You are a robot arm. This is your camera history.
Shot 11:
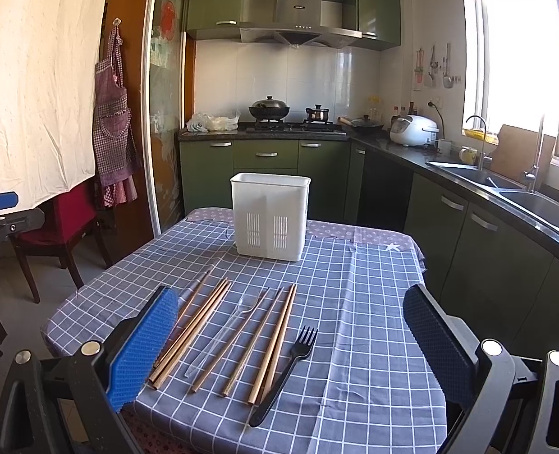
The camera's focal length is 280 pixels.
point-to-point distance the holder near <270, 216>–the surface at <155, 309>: 42.0 centimeters.
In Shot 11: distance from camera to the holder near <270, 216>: 50.7 centimeters.
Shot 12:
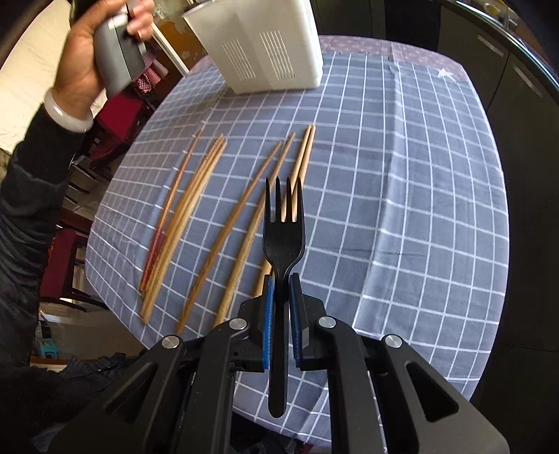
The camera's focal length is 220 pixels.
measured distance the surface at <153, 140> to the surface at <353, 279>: 37.6 centimeters.
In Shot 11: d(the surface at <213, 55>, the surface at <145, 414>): 249.9 centimeters.
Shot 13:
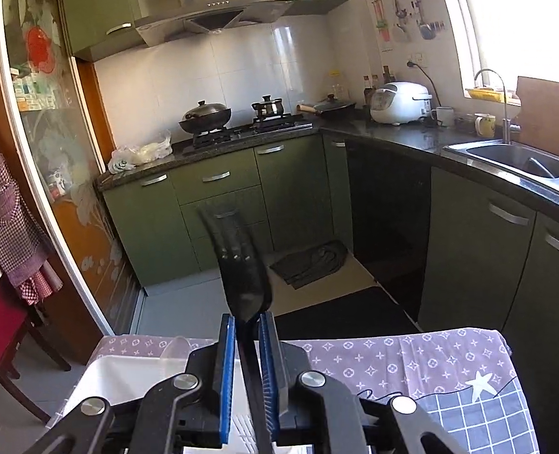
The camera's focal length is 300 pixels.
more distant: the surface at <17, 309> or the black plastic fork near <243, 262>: The surface at <17, 309>.
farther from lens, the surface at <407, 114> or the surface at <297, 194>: The surface at <297, 194>.
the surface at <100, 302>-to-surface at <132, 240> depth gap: 41.6 centimeters.
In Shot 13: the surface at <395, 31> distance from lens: 133.5 centimeters.
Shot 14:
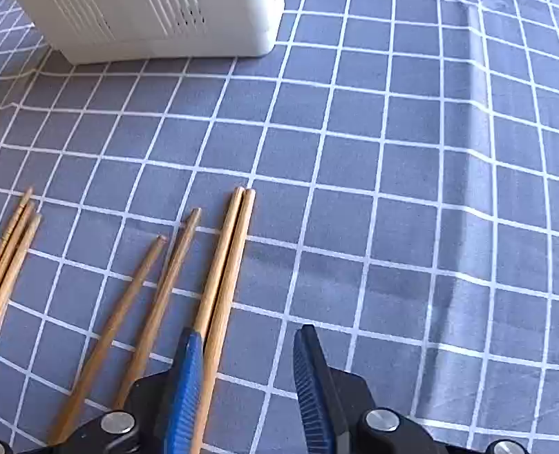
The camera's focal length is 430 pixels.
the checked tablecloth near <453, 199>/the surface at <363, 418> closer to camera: The surface at <363, 418>.
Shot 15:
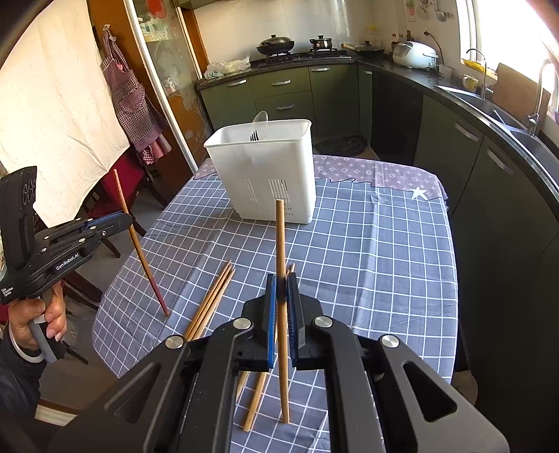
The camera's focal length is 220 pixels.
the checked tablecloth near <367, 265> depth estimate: 27.9 centimeters.
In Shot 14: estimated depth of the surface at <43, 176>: 19.4 centimeters.
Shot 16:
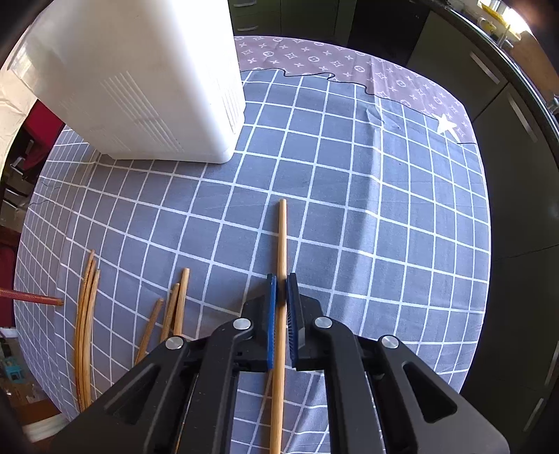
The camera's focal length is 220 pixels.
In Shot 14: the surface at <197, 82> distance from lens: 20.3 centimeters.
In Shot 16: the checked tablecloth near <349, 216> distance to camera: 13.6 centimeters.
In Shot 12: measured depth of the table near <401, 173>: 17.4 centimeters.
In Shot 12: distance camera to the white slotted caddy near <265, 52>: 18.7 centimeters.
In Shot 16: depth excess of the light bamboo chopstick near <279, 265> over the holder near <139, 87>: 6.0 centimeters.
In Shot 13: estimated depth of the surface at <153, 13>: 149.0 centimeters.
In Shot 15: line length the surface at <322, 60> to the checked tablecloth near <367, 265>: 163.2 centimeters.
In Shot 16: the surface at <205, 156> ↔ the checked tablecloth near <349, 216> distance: 10.5 centimeters.
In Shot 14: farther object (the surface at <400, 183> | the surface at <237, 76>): The surface at <237, 76>.
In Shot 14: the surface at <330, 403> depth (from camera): 8.2 centimeters.
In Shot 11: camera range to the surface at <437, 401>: 24.4 centimeters.
